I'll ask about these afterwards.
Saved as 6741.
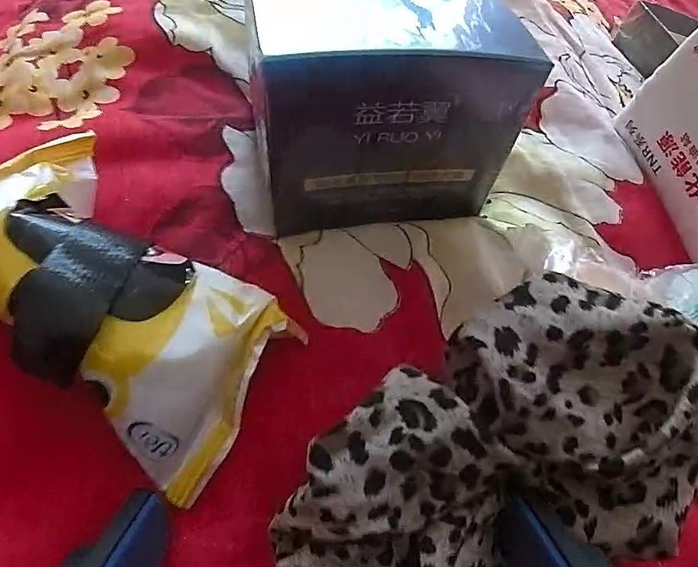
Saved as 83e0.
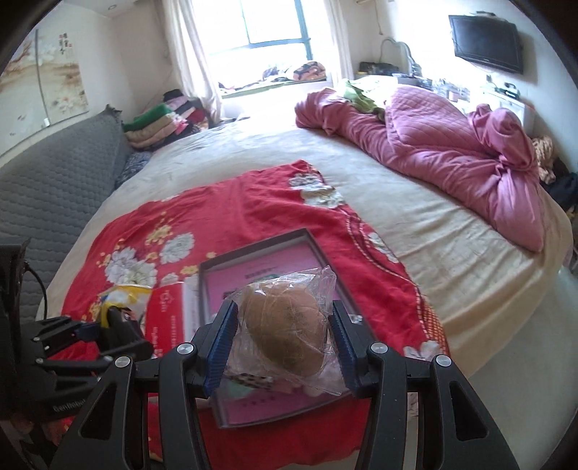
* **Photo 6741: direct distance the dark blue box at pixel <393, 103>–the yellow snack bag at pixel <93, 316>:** 0.087 m
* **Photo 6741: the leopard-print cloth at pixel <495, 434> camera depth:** 0.099 m
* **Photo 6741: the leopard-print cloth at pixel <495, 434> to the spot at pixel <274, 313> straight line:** 0.061 m
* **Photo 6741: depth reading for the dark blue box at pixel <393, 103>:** 0.117 m
